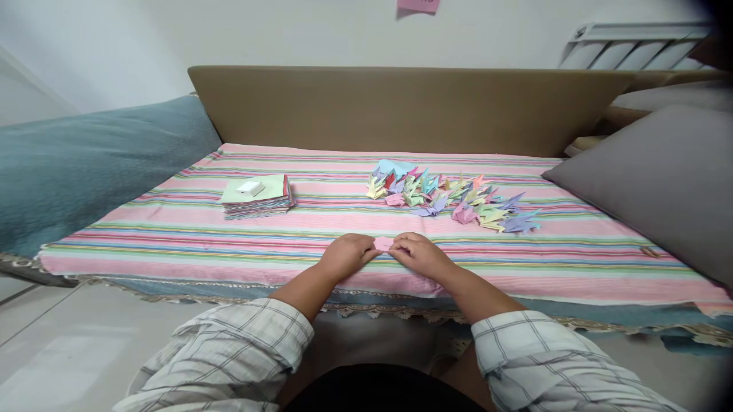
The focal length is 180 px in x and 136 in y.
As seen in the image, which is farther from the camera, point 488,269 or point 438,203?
point 438,203

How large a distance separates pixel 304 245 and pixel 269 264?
0.248ft

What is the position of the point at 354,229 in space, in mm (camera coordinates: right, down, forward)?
(-11, 67, 404)

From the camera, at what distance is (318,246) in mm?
365

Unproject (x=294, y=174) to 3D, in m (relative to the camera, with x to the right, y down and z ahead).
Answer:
(-0.209, -0.140, 0.594)

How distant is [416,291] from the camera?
0.346 meters

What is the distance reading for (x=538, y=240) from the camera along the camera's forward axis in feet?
1.281

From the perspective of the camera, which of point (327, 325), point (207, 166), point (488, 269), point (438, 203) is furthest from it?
point (207, 166)

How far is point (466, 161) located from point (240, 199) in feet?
2.530

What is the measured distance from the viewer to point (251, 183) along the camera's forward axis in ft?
1.464

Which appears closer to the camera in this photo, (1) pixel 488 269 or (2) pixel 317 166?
(1) pixel 488 269

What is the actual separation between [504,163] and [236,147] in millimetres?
1099

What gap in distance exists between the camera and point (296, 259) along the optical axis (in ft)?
1.146

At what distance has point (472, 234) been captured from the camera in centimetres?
40.8

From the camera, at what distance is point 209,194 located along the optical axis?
0.507m

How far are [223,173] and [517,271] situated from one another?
0.869 m

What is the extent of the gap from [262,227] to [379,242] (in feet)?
0.872

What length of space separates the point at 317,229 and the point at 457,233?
31.3cm

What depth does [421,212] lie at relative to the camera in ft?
1.530

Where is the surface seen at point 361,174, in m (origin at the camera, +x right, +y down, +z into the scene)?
(0.007, -0.144, 0.619)

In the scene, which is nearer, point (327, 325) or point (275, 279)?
point (275, 279)

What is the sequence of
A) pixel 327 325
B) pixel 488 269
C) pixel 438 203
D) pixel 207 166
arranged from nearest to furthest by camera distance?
pixel 488 269 → pixel 438 203 → pixel 327 325 → pixel 207 166

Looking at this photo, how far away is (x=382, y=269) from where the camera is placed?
34.0cm
